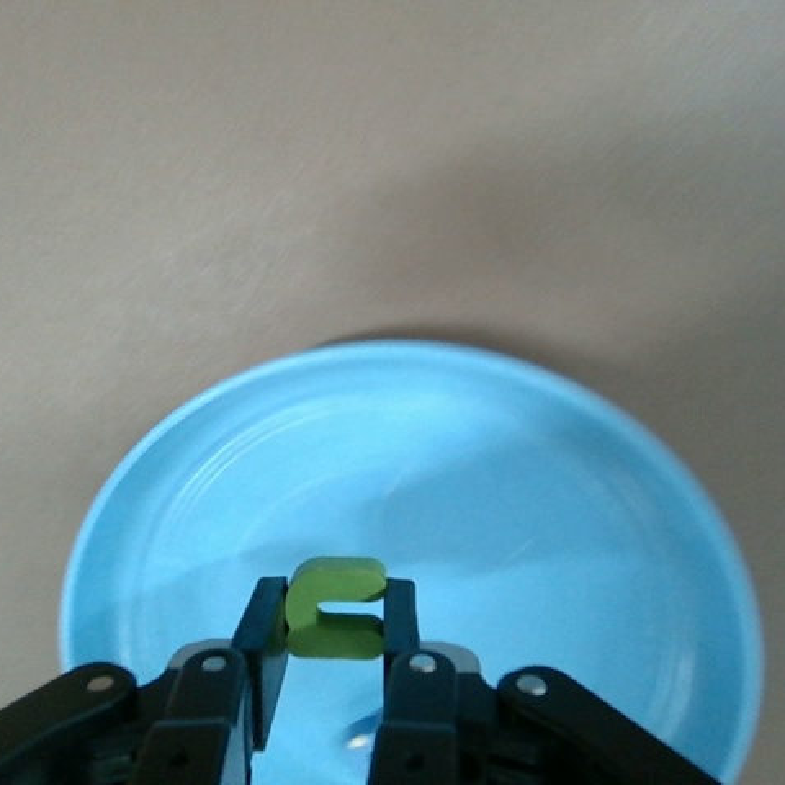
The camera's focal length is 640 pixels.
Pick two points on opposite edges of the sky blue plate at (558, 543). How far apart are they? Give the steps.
True size ≈ 17.4 cm
Edges: (109, 480), (750, 591)
Size in the image = √((750 − 109)² + (591 − 480)²) = 651 px
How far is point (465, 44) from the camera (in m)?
0.166
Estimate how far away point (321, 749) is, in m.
0.216
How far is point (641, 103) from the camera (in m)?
0.166
